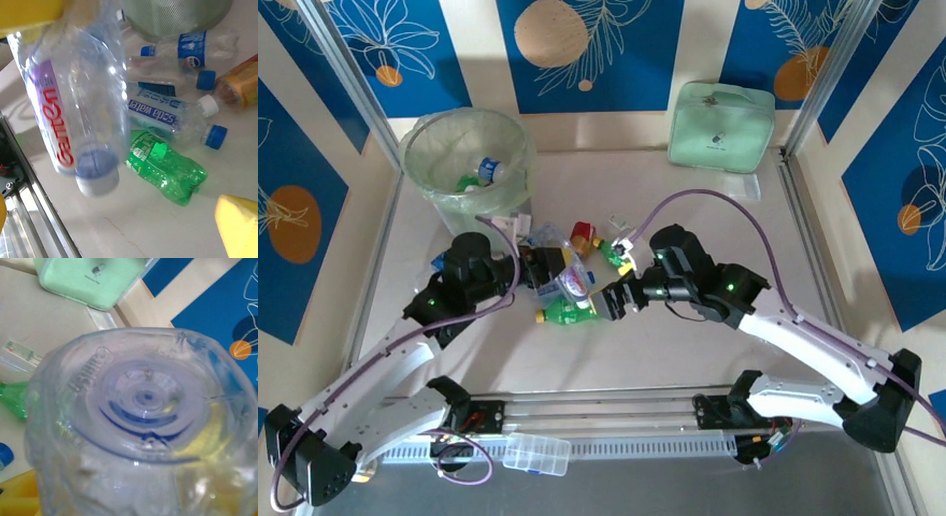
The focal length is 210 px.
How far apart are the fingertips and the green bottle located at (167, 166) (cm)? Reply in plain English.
The gap from the gripper tips to the green bottle located at (167, 166) is around 19.1cm.
